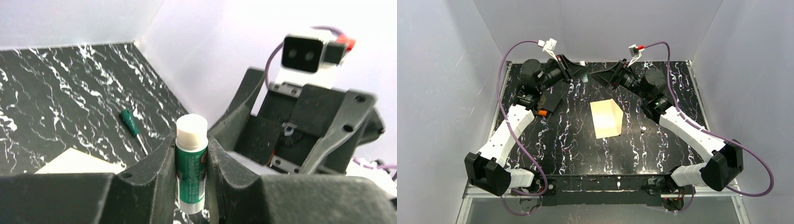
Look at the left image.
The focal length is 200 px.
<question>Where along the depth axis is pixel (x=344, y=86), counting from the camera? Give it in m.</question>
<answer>0.601 metres.</answer>
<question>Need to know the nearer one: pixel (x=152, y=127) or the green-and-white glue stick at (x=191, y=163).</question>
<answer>The green-and-white glue stick at (x=191, y=163).</answer>
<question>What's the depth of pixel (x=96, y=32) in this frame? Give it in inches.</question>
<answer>26.1 inches.</answer>
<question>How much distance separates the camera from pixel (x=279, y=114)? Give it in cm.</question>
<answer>22.7 centimetres.</answer>
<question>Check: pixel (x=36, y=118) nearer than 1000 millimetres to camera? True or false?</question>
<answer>True.</answer>
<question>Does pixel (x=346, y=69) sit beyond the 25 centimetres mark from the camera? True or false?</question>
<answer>True.</answer>
